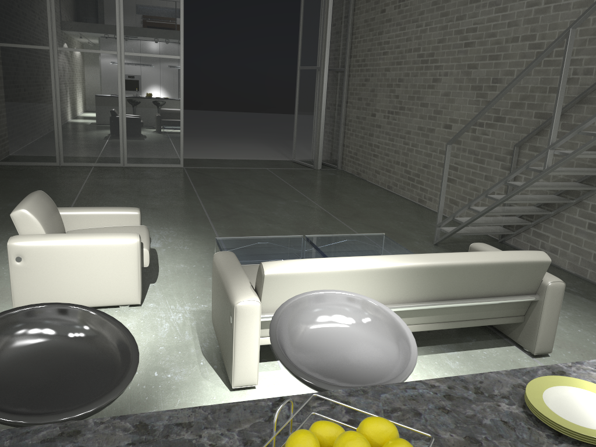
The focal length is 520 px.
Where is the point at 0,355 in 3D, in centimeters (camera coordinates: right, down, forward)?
(-81, 36, 141)

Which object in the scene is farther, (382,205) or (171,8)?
(171,8)

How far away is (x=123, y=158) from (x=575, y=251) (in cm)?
761

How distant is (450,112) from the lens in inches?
275

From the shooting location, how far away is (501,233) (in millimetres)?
5679

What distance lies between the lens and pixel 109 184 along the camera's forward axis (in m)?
7.96

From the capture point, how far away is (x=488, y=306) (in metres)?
3.22

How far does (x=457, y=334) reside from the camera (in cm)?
360

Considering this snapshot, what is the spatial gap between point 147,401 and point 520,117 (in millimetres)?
4901

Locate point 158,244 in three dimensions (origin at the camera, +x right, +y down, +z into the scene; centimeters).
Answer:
(-140, 21, 517)

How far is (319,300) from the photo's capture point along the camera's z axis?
175cm

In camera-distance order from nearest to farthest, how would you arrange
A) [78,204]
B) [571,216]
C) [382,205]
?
[571,216]
[78,204]
[382,205]

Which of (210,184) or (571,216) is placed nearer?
(571,216)

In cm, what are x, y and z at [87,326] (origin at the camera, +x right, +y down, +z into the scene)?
(-64, 31, 156)

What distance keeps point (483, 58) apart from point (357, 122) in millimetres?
3861

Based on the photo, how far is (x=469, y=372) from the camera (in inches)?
122

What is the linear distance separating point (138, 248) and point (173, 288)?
0.61 metres

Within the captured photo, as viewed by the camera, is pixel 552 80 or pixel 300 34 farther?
pixel 300 34

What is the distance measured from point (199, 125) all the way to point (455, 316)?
1787 centimetres

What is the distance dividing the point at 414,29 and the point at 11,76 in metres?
6.68

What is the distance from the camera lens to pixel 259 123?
22643 millimetres

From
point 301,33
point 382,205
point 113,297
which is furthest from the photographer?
point 301,33

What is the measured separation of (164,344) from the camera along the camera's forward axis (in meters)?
3.23
